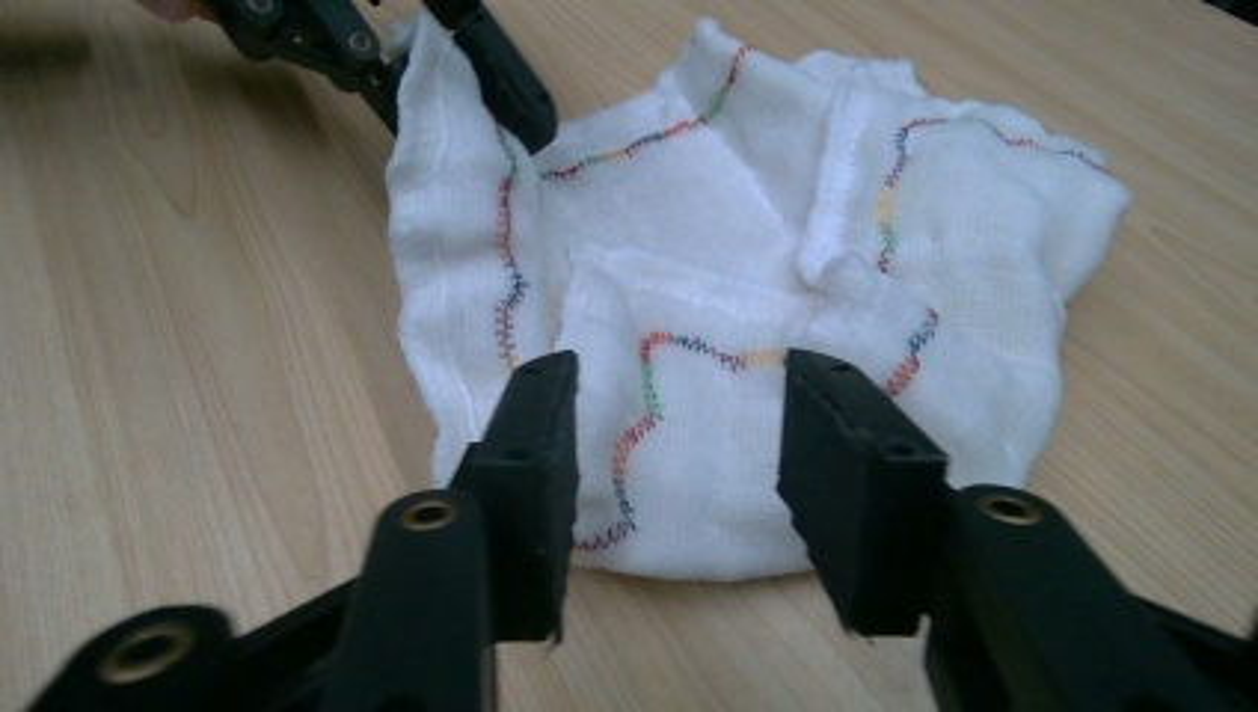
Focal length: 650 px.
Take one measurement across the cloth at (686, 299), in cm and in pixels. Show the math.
True size ≈ 17.8 cm
Opposite edges: (394, 258), (1058, 352)
Size in the image = √((1058 − 394)² + (352 − 258)²) = 671 px
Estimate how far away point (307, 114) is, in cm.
25.1
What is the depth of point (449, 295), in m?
0.158
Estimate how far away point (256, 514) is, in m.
0.161
